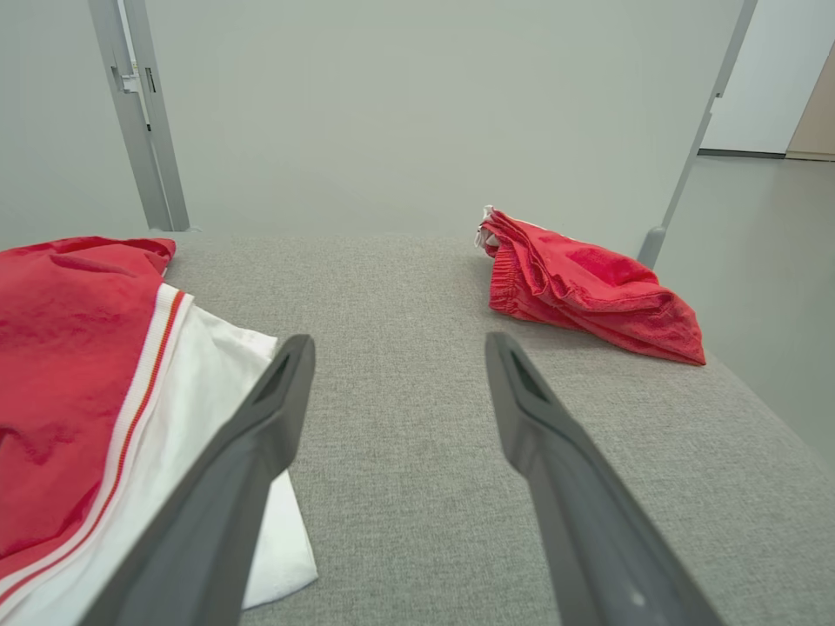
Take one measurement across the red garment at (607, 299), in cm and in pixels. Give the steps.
Physical span ≈ 15.3 cm
Edges: (495, 260), (700, 332)
Span in the image = sqrt((700 - 495)^2 + (332 - 260)^2) = 217 px
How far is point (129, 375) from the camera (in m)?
0.199
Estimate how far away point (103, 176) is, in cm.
72.9
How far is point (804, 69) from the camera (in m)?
2.488
